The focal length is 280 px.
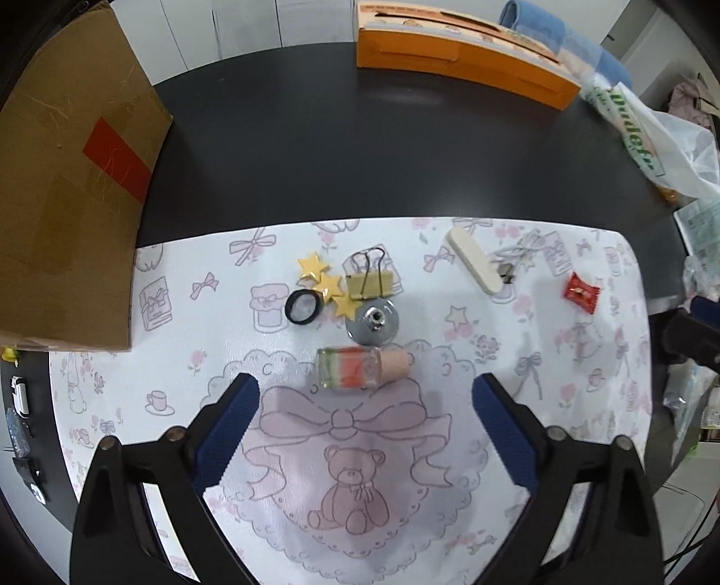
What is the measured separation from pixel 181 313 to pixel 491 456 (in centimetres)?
28.6

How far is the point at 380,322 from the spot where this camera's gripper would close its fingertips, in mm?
63

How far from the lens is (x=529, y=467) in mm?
62

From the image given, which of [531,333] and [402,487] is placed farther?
[531,333]

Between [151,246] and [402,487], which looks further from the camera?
[151,246]

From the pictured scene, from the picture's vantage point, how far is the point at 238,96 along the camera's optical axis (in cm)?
24.8

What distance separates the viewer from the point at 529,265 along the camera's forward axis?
8.75 inches

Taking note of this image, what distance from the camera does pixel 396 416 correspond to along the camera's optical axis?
191mm

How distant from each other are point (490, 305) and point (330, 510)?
0.212m

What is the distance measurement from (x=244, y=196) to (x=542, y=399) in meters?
0.323

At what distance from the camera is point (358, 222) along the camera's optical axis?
0.219 meters

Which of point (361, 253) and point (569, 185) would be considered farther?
point (569, 185)

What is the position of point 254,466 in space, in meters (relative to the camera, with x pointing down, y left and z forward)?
(0.131, 0.087, 0.175)

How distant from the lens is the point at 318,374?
0.190 metres

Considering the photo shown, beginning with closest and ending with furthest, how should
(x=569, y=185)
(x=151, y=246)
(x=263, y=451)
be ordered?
(x=263, y=451), (x=151, y=246), (x=569, y=185)

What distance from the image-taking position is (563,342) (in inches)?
8.27

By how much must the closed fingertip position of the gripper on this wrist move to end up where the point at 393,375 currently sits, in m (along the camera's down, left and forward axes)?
(0.017, -0.019, 0.049)

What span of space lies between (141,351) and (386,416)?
8.65 inches

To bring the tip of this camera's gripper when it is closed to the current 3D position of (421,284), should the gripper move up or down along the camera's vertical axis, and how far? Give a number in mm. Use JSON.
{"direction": "up", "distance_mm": 46}

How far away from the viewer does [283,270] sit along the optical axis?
0.207 m

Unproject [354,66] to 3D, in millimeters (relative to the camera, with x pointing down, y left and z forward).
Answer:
(-302, 14, 267)

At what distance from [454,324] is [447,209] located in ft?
0.328

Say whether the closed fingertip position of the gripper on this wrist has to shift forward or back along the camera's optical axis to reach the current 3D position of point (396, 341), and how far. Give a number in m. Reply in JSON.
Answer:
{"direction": "forward", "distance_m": 0.071}

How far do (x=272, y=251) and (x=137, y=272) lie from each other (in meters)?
0.146

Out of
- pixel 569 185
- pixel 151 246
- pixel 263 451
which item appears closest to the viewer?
pixel 263 451

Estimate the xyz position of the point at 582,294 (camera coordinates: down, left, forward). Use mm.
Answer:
(-4, -212, 209)

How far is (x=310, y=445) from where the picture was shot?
0.182 meters
